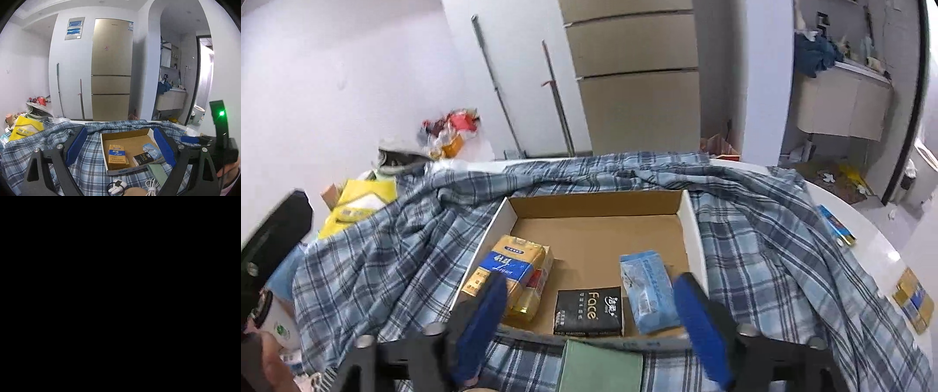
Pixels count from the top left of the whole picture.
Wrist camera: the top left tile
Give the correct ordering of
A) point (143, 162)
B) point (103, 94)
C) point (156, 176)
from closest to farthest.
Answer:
point (156, 176)
point (143, 162)
point (103, 94)

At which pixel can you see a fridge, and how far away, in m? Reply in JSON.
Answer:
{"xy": [111, 68], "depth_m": 1.119}

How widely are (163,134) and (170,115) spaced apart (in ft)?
8.426

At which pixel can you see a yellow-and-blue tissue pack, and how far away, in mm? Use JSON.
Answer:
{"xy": [117, 157], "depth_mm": 255}

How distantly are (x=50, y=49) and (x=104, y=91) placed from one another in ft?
4.728

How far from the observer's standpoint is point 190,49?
1.420 metres

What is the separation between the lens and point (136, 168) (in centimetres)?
23.2

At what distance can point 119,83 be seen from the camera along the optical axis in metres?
1.208

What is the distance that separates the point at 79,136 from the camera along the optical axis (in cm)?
8.8

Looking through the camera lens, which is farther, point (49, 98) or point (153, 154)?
point (49, 98)

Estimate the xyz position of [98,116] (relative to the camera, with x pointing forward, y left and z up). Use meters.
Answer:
(1.301, 0.313, -0.219)

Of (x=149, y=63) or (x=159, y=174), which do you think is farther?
(x=149, y=63)

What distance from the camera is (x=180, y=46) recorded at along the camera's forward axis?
167.0cm

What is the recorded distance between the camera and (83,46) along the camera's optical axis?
1.343 meters

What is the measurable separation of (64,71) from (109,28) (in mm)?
1084

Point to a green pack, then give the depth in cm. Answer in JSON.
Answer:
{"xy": [157, 172], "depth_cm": 21.1}

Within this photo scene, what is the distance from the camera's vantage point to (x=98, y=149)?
1.101 feet

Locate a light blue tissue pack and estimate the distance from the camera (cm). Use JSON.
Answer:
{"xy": [150, 150], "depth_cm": 31.1}

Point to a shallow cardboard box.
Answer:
(104, 148)

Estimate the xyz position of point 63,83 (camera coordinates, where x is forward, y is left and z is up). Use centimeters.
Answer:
(147.3, 105.8, 34.7)

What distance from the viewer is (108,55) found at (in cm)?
105.3

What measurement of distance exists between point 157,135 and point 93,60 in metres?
1.152
